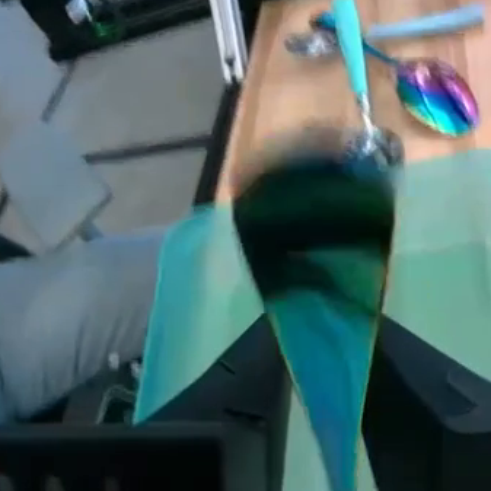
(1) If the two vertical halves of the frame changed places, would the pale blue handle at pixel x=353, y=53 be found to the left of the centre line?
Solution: yes
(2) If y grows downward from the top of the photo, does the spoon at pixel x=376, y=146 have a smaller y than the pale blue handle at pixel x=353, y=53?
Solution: no
